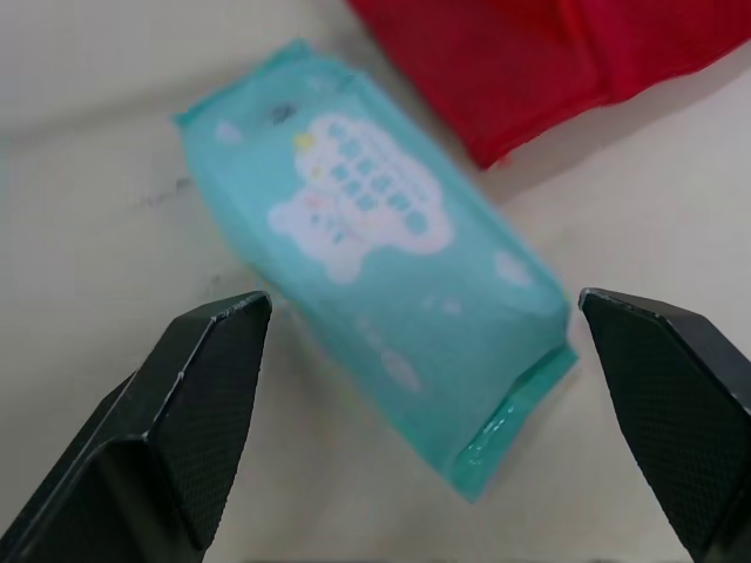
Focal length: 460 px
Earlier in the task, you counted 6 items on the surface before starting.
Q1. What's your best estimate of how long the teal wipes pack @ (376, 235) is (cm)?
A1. 10.3 centimetres

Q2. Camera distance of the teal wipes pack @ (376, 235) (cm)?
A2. 10.0 centimetres

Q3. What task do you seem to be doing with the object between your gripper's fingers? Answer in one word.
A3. Grasping

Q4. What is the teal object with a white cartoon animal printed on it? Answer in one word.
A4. Packet

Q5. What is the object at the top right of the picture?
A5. It is a piece of red fabric, only partly in view.

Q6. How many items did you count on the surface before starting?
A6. You counted 6 items on the surface before starting.

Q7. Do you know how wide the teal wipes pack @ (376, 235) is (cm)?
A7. 4.8 centimetres

